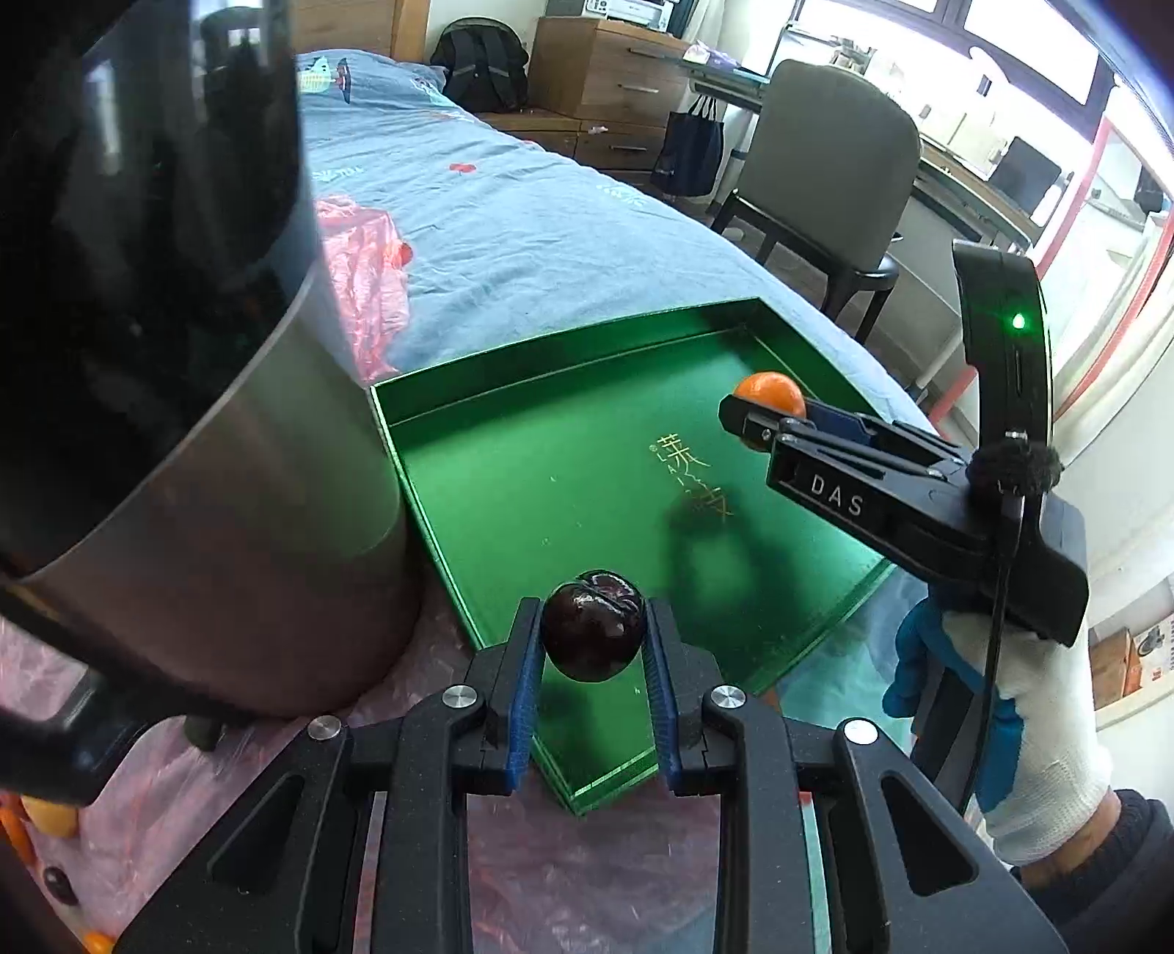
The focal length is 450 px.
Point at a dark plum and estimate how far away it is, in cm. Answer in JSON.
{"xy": [592, 624], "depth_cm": 10.0}
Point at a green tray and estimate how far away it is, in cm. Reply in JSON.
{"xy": [557, 469], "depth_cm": 24.1}
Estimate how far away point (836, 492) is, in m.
0.124
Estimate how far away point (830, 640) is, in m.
0.213
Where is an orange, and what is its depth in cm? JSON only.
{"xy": [770, 391], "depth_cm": 19.9}
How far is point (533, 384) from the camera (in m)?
0.270
